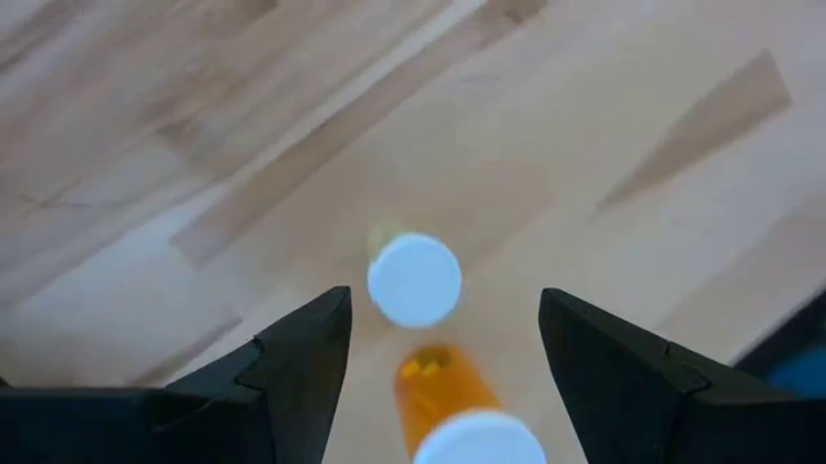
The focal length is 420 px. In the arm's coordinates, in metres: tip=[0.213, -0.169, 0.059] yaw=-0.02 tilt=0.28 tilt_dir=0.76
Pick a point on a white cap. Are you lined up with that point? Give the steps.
White cap: pixel (414, 272)
Going straight down, the gripper lands at: (434, 285)
Gap right in the picture ≈ -0.006 m
Gap up in the picture ≈ 0.004 m
Picture right, in the arm's axes = (cos(yaw), sin(yaw)) = (cos(-0.02), sin(-0.02)) = (1.000, -0.020)
Picture up, in the arm's axes = (-sin(yaw), cos(yaw)) = (0.020, 1.000)
Move = gap right × picture right + gap up × picture up = -0.006 × (1.000, -0.020) + 0.004 × (0.020, 1.000) = (-0.006, 0.004) m
Target = tip + move = (0.213, -0.169) + (-0.006, 0.004) = (0.207, -0.165) m
Distance to move = √((-0.006)² + 0.004²) = 0.007 m
Lined up (within 0.02 m)? 0.007 < 0.02, so yes
